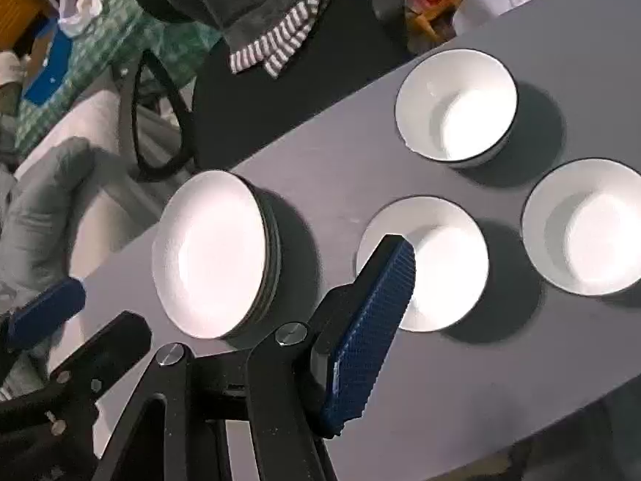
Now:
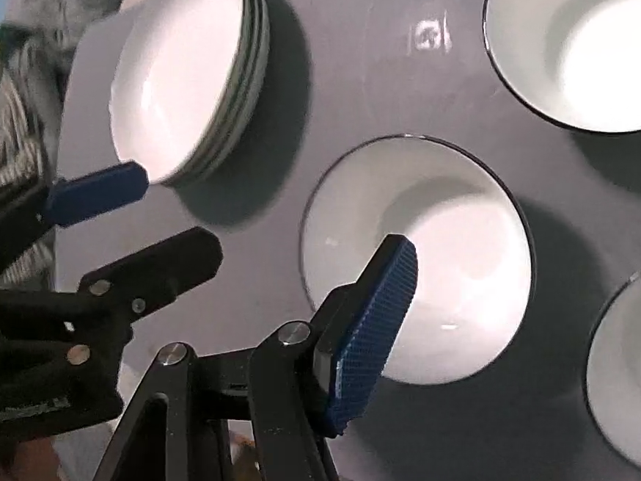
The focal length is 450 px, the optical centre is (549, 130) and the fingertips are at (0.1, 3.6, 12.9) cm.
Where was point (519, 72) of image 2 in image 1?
[431, 152]
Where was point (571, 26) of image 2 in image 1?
[442, 122]
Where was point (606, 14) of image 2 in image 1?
[455, 107]
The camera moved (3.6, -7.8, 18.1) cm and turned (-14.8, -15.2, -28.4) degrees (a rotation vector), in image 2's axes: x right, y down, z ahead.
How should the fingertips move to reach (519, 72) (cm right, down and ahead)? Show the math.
Same point in image 1: (431, 152)
Lens distortion: small
Without the rotation = (431, 152) rotated by (14.8, 15.2, 28.4) degrees = (579, 9)
Parallax in y = 9 - 72 = -63 px
Pixels from centre = 9 - 130 = -121 px
Depth = (focal length * move down - pixels from centre * move ahead) / parallax = (450 * (-7.8) - (-121) * 18.1) / (-63) = (-3510 - (-2190.1)) / (-63) = -1319.9 / (-63) = 21.0 cm
Right of the camera = (x - centre x) * depth / focal length = (519 - 549) * 21.0 / 450 = -1.4 cm
Down from the camera = (y - centre y) * depth / focal length = (72 - 130) * 21.0 / 450 = -2.7 cm
From the fingertips = (right, down, depth) - fingertips = (-1.4, -2.7, 21.0) - (0.1, 3.6, 12.9) = (-1.5, -6.3, 8.1) cm
Between the fingers? no
